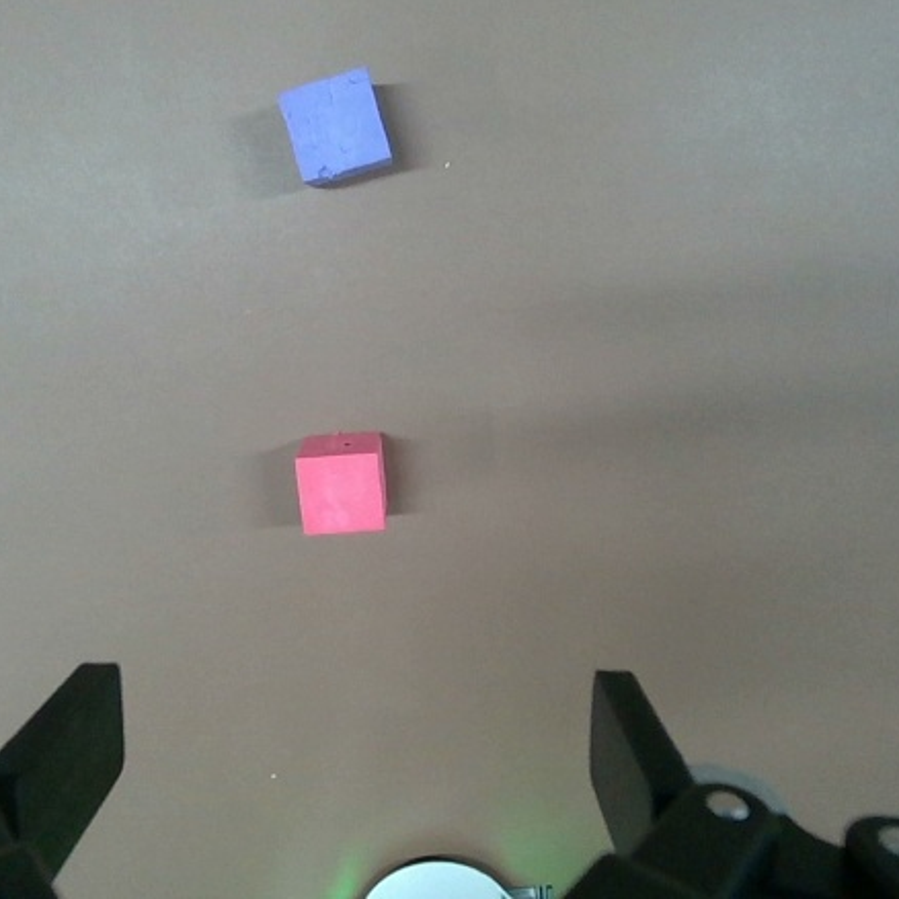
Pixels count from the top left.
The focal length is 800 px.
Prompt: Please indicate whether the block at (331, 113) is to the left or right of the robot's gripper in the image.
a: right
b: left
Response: b: left

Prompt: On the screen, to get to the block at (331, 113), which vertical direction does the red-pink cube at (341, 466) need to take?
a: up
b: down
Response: a: up

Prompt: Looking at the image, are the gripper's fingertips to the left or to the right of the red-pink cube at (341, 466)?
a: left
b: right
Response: b: right

